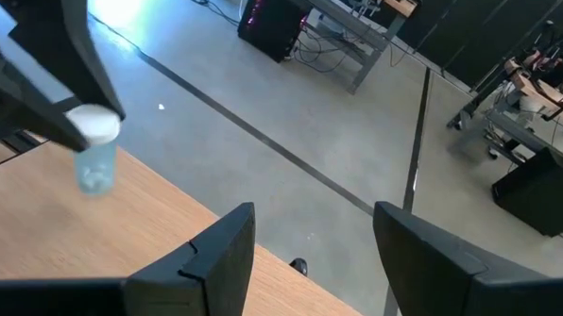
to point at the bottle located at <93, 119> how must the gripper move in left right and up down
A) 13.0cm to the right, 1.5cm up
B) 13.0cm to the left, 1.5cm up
B) 13.0cm to the left, 1.5cm up
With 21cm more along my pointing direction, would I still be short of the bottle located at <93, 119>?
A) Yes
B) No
B) No
